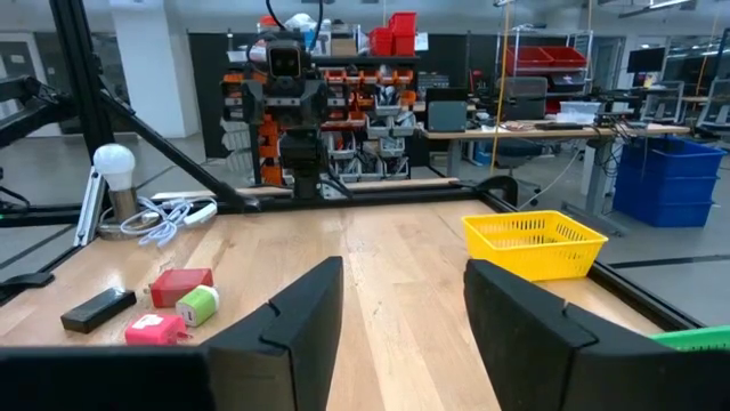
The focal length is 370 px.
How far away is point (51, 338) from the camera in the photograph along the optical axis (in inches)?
14.58

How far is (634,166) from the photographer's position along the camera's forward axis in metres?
2.850

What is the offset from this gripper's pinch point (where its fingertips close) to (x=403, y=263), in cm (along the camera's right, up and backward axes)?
(4.1, -5.9, -40.9)

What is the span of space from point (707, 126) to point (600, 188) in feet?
10.636

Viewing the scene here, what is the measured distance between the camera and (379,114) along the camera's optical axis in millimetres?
2285

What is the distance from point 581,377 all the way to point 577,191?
3912 millimetres

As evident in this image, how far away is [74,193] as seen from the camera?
2.796 metres

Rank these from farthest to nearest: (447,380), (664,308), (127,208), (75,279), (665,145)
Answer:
(665,145), (127,208), (75,279), (664,308), (447,380)

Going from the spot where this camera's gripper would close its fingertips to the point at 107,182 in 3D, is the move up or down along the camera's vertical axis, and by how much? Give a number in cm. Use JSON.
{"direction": "up", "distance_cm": 6.2}

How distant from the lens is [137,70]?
14.572 feet

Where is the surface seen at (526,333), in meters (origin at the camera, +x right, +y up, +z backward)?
(0.031, -0.024, -0.071)

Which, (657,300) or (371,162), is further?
(371,162)

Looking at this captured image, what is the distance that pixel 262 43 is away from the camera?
54.7cm

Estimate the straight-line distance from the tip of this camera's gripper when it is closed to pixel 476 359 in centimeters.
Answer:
27.4

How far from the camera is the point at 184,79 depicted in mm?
4618

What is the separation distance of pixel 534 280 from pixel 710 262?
260.8 centimetres

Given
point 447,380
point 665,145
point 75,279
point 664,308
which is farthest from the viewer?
point 665,145

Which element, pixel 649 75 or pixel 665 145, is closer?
pixel 665 145

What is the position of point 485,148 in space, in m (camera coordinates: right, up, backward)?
(1.335, 0.662, -4.135)

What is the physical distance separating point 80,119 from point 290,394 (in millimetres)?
756

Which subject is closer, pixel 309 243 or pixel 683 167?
pixel 309 243

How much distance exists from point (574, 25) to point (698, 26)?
1636 millimetres

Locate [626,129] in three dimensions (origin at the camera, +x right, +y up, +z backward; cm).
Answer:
(174.6, 52.5, -244.3)

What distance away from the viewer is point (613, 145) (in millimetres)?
2929

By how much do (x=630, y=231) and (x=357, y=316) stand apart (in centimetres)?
301.1

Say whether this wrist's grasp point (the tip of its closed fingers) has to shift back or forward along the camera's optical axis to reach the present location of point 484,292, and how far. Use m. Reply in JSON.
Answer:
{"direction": "back", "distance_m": 0.020}

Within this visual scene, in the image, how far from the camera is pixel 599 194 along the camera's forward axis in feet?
9.570
